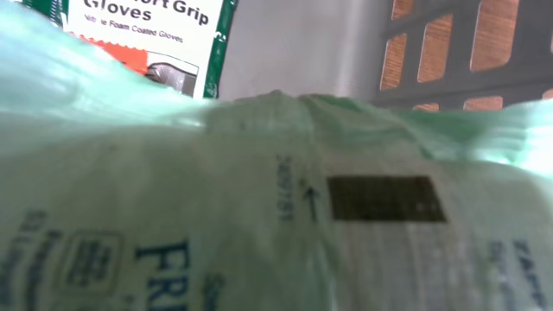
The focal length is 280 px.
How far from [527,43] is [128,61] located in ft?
0.462

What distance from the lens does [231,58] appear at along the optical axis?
13.6cm

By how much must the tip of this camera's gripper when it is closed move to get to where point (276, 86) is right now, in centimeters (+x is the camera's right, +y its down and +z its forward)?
(0.1, -6.9, 4.9)

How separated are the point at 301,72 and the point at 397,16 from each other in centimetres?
5.3

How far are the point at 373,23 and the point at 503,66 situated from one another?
0.245ft

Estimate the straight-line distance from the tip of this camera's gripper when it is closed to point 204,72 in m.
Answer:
0.085

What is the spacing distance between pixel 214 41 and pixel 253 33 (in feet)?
0.071

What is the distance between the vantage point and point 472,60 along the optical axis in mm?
99

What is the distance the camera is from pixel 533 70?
0.082 metres

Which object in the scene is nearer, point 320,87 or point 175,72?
point 175,72

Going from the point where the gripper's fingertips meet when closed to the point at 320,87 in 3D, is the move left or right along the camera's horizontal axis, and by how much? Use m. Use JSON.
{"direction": "right", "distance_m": 0.024}

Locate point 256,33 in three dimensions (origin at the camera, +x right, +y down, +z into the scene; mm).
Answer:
(-11, -61, 140)

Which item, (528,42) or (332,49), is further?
(332,49)

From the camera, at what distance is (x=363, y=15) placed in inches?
5.88

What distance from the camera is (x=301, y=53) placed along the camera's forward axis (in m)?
0.146

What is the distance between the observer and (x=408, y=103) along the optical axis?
0.408 feet

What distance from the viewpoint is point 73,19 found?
0.111 m

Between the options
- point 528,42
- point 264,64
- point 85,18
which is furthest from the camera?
point 264,64

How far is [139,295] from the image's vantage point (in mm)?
50

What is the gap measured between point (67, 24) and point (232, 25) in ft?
0.222

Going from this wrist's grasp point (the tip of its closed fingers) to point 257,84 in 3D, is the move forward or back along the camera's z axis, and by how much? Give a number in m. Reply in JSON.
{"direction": "forward", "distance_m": 0.046}

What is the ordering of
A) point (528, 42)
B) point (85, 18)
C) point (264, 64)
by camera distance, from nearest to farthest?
point (528, 42), point (85, 18), point (264, 64)

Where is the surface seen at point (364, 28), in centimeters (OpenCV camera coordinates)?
(4.7, -6.8, 14.9)

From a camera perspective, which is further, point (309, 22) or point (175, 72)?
point (309, 22)

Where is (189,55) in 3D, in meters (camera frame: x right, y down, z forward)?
(-0.039, -0.044, 0.123)

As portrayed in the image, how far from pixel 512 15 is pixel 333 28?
0.080 m

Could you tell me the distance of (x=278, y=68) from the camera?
14.4 cm
